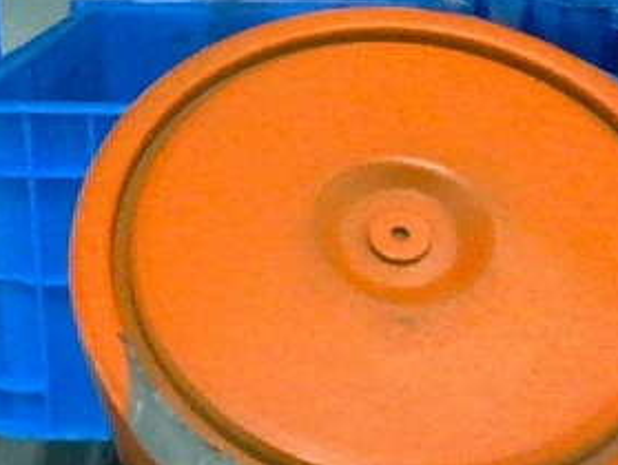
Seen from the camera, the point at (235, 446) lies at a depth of 6.0 centimeters.
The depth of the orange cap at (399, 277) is 6.3 centimeters.
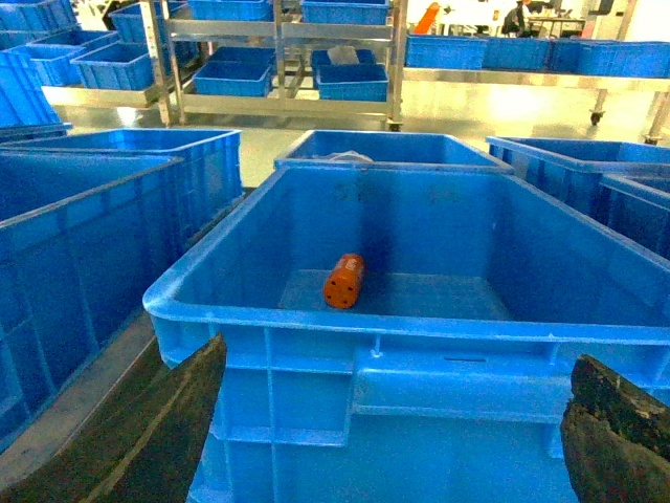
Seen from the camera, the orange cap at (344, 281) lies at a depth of 51.6 centimeters.
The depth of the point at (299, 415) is 21.5 centimeters.
